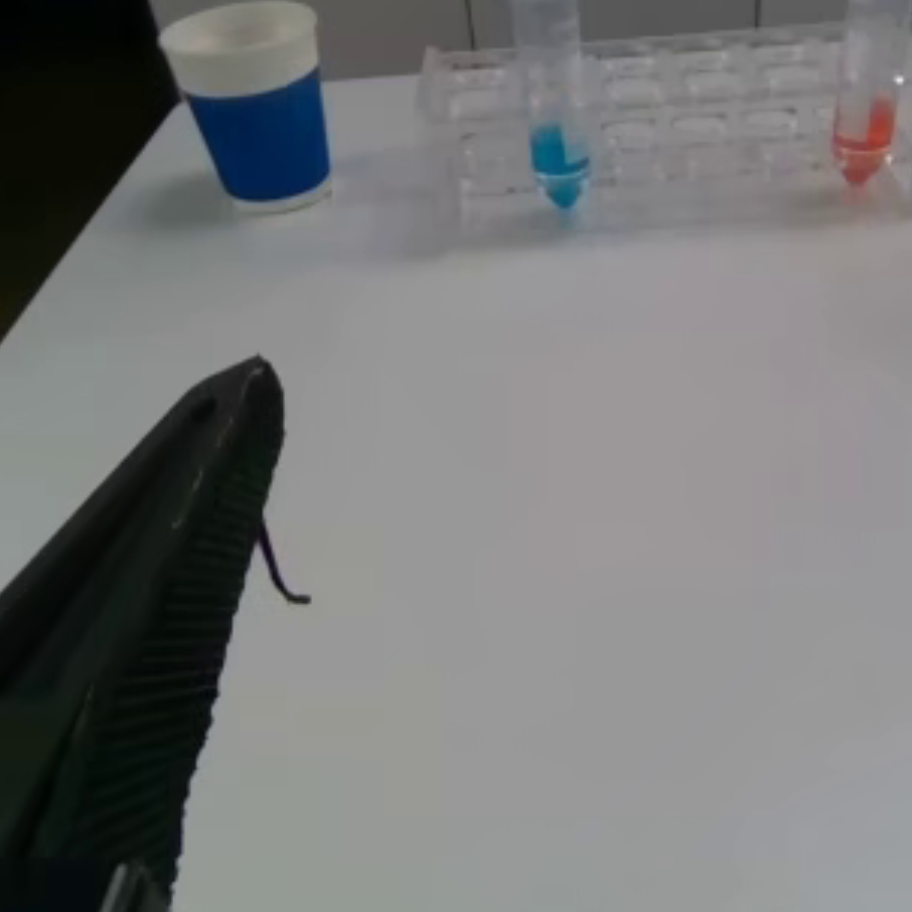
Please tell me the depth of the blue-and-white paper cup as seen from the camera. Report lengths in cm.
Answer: approximately 46.6 centimeters
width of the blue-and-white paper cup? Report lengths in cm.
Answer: approximately 6.3 centimeters
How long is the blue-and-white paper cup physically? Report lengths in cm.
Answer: approximately 10.9 centimeters
